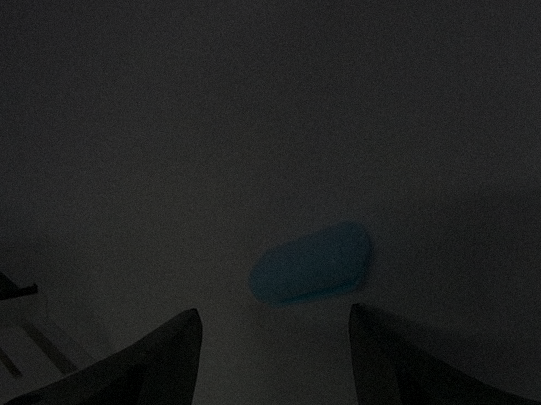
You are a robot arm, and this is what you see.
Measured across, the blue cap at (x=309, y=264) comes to 0.021 meters.
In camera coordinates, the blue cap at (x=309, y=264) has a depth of 0.135 meters.
